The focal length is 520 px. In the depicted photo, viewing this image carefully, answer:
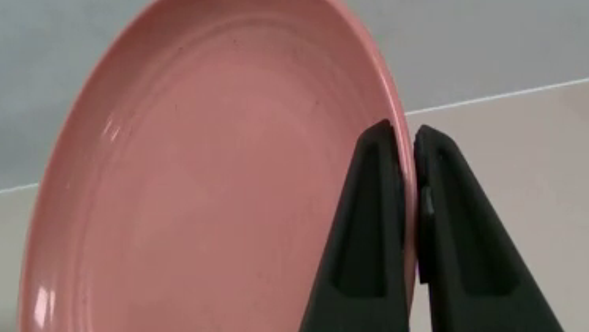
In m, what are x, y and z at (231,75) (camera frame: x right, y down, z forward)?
(-0.020, -0.029, 0.168)

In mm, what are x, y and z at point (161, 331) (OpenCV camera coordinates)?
(-42, 53, 174)

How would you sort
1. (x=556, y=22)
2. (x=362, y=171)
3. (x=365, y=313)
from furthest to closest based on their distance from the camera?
(x=556, y=22)
(x=362, y=171)
(x=365, y=313)

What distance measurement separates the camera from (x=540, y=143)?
0.604 m

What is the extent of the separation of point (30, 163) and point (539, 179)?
1020 millimetres

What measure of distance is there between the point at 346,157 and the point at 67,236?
0.114 metres

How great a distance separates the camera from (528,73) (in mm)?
701

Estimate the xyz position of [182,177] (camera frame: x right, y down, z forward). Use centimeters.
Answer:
(-3.7, 0.4, 17.9)

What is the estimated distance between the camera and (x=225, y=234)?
165 mm

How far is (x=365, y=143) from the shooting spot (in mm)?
109

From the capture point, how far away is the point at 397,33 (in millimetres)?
726

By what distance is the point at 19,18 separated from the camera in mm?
907

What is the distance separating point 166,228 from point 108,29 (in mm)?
756

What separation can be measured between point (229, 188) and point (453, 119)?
0.618 metres

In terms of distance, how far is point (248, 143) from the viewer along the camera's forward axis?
162 mm

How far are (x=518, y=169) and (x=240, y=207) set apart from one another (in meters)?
0.504

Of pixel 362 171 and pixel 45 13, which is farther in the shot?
pixel 45 13

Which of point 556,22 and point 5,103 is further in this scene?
point 5,103

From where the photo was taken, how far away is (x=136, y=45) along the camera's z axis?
7.05 inches

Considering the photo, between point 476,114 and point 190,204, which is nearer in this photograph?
point 190,204

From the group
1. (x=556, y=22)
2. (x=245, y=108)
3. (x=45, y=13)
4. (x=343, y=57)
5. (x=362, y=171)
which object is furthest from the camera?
(x=45, y=13)

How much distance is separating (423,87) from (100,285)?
65.7 centimetres

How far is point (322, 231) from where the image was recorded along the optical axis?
0.140 meters
